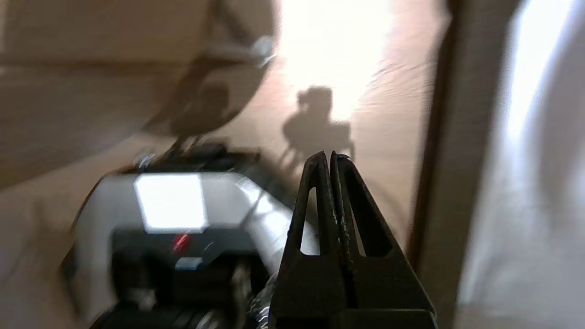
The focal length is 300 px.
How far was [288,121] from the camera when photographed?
26.28 inches

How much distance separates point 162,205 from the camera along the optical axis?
502 mm

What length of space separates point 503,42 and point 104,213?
66.9 cm

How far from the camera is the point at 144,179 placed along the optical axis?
0.490 metres

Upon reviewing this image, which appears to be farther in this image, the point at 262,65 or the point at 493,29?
the point at 262,65

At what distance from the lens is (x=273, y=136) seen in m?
0.683

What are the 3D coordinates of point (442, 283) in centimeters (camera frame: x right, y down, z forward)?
(24.6, 19.1, 48.2)

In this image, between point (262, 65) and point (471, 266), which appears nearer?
point (471, 266)

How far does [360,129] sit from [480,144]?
0.918 feet

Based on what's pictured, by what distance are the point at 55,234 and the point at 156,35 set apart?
2.083 feet

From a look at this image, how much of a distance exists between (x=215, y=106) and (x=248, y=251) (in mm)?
345

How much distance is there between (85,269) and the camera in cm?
58.6

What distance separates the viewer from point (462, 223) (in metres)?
0.433

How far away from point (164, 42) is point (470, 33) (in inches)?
23.58

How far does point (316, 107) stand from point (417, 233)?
39.5cm

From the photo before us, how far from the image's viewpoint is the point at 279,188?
0.511 metres

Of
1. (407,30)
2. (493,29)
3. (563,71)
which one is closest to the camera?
(563,71)

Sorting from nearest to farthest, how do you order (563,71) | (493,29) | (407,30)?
(563,71) → (493,29) → (407,30)

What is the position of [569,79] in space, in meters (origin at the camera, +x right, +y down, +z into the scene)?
(0.248, -0.079, 0.261)

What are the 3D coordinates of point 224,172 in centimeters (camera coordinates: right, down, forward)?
(-11.0, 1.0, 47.1)

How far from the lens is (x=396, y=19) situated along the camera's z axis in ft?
1.912

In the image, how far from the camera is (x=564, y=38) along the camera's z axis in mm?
264

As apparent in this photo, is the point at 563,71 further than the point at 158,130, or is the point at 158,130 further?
the point at 158,130
